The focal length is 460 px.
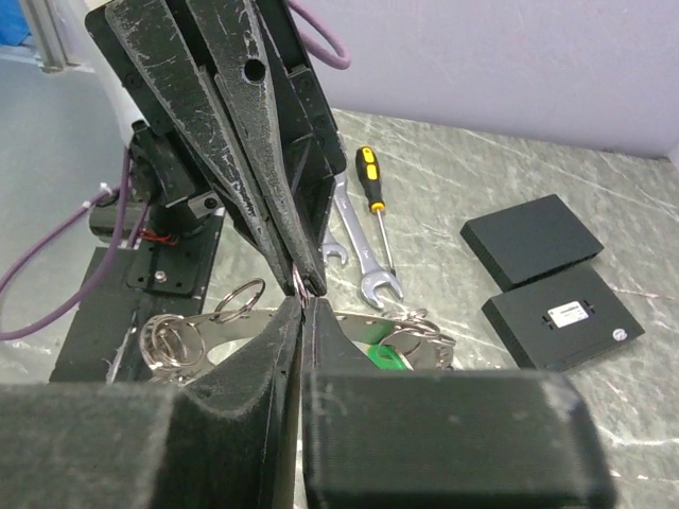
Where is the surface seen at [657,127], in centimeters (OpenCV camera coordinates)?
(52.7, -21.1, 77.2)

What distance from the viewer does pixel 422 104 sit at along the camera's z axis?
29.19 inches

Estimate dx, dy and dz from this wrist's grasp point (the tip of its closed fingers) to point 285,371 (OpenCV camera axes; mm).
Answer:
(0, 4, -62)

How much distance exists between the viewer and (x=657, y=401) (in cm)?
51.3

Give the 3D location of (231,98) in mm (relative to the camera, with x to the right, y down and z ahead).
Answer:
(-38, -55, 159)

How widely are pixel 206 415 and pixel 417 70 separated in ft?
2.375

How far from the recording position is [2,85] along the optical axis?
2.040 feet

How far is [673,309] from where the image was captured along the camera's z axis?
1.956ft

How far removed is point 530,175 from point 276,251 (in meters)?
0.644

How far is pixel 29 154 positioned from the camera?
1.830ft

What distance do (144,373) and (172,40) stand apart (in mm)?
354

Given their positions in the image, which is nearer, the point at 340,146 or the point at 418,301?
the point at 340,146

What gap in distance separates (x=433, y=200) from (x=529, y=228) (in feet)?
0.423

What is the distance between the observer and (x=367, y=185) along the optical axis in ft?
1.991

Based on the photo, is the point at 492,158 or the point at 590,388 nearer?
the point at 590,388

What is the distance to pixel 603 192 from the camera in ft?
2.326

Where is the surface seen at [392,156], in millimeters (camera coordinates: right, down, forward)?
(76, -144, 676)

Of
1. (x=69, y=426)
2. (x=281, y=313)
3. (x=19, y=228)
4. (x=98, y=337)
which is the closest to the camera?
(x=69, y=426)

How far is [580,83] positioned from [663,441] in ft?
1.663

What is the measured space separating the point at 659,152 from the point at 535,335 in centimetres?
53.5

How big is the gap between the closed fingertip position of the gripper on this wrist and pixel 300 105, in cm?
9.1

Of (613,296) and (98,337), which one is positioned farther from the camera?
(613,296)

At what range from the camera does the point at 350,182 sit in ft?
2.052

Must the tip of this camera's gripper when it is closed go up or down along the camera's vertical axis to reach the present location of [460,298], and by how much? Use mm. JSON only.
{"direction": "down", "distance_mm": 34}

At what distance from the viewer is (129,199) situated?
51.0 cm

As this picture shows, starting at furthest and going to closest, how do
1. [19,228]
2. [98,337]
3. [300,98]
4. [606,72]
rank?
1. [606,72]
2. [19,228]
3. [98,337]
4. [300,98]

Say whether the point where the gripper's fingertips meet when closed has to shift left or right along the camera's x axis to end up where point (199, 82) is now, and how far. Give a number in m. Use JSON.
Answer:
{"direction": "left", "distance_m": 0.039}
